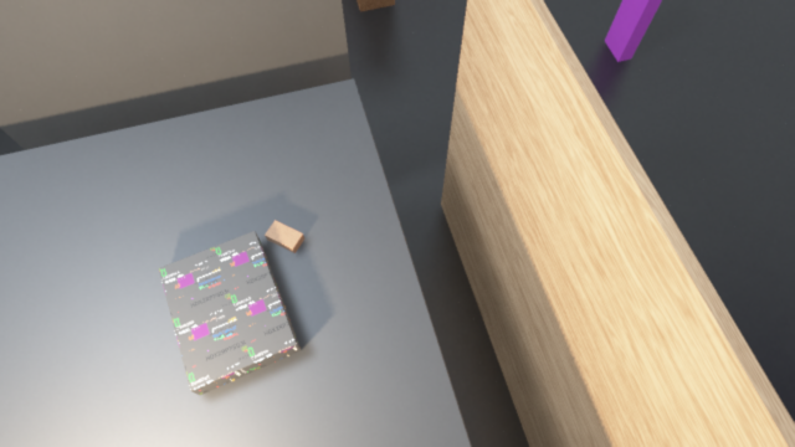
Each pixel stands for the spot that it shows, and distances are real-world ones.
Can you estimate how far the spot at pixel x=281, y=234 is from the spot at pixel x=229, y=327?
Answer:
0.21 m
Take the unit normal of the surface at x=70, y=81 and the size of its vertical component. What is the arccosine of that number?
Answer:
90 deg
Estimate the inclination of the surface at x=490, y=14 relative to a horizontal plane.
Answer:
90 deg
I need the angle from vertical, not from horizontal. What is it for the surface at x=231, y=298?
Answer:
90 deg
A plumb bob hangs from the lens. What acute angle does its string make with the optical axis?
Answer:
27 deg
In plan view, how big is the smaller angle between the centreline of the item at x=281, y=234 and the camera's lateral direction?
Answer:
27 deg
